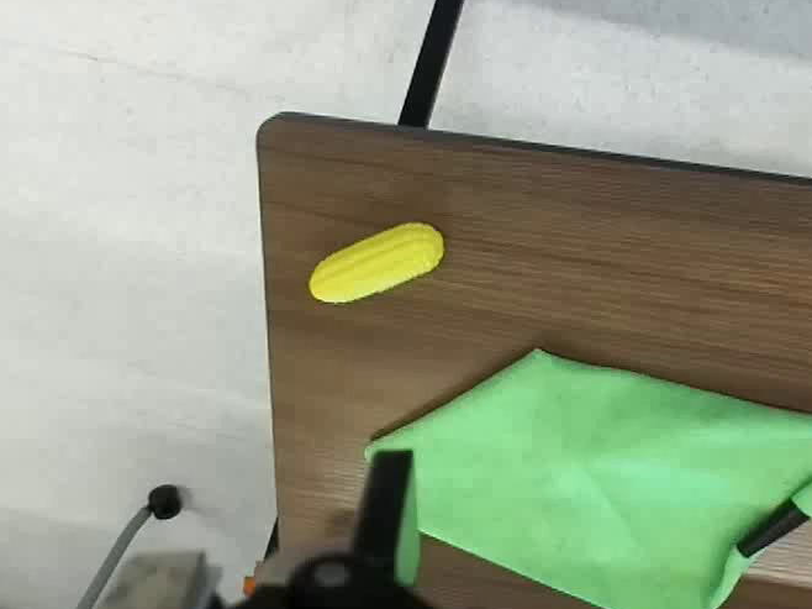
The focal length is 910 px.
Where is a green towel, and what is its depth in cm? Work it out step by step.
Position in the image: (602, 473)
Edges: (381, 437), (755, 526)
Size in pixels = √((755 - 381)² + (526 - 437)²) = 384 px
True size ≈ 26.5 cm
Depth = focal length · true size / size in pixels = 910 · 26.5 / 384 = 62.8 cm
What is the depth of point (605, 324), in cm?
56.7
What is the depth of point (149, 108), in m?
1.301
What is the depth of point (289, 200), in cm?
56.6
